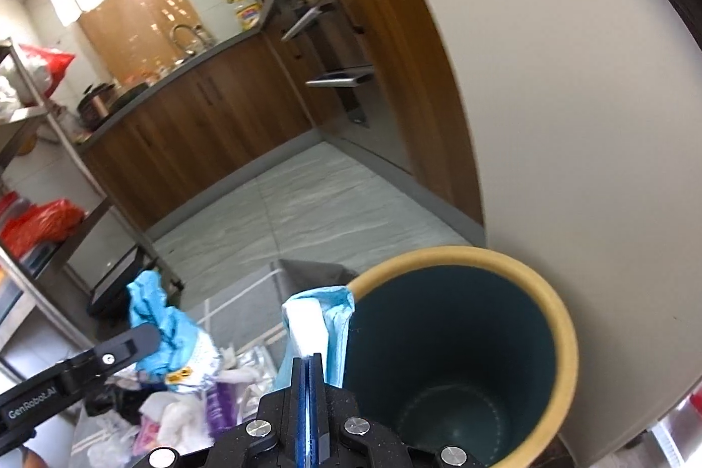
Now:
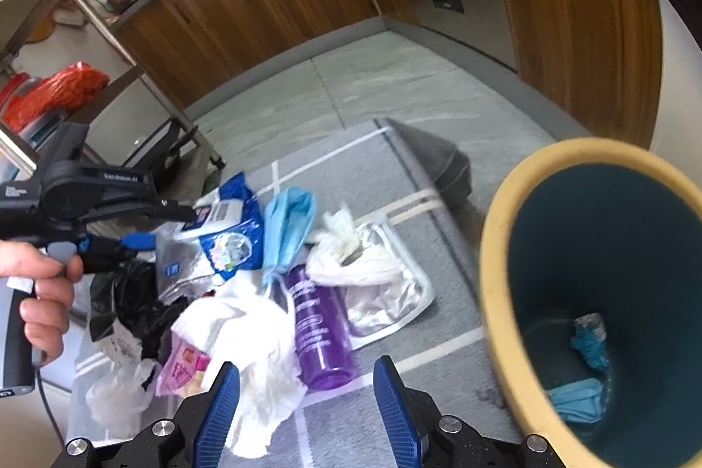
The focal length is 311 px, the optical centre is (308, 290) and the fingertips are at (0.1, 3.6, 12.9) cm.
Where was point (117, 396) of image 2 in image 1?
[109, 455]
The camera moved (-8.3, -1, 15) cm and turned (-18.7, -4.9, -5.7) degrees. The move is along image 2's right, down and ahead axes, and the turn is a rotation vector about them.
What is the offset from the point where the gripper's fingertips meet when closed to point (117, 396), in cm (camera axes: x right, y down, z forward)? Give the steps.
Match in image 1: (109, 455)
Lens distortion: too large to triangulate
Estimated depth ≈ 23.6 cm
Right of the camera ≈ -17.7 cm
Down from the camera ≈ 9.8 cm
From the fingertips = (right, down, depth) - fingertips = (-17.7, 9.8, 23.6) - (0.1, 3.6, 12.9) = (-17.8, 6.2, 10.7) cm
Between the fingers? no
